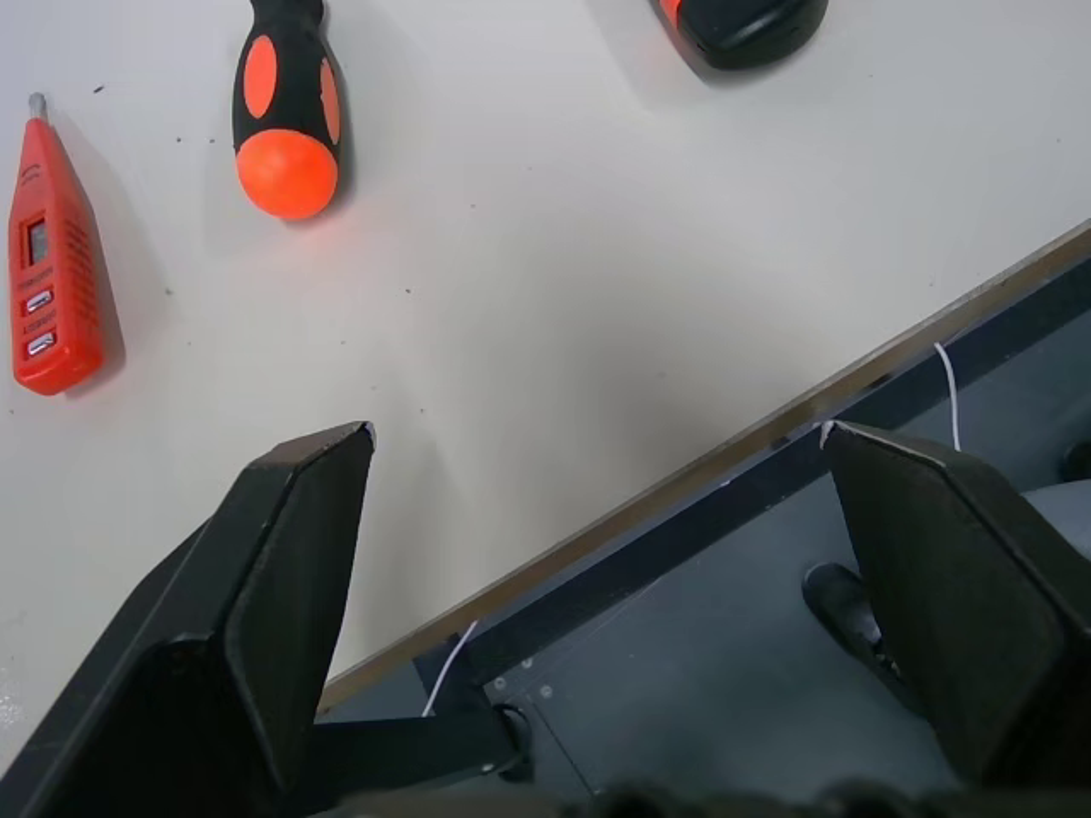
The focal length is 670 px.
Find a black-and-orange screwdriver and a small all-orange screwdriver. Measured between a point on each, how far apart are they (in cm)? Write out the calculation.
Black-and-orange screwdriver: pixel (285, 115), depth ≈ 15.1 cm
Small all-orange screwdriver: pixel (51, 237), depth ≈ 16.1 cm
Gap across the image ≈ 6.6 cm
Depth gap = 16.1 − 15.1 = 1.0 cm
Straight-line distance = √(gap across the image² + depth gap²) = √(6.6² + 1.0²) = 6.7 cm
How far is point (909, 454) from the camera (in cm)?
8.2
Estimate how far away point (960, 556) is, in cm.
7.0
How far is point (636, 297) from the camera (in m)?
0.139
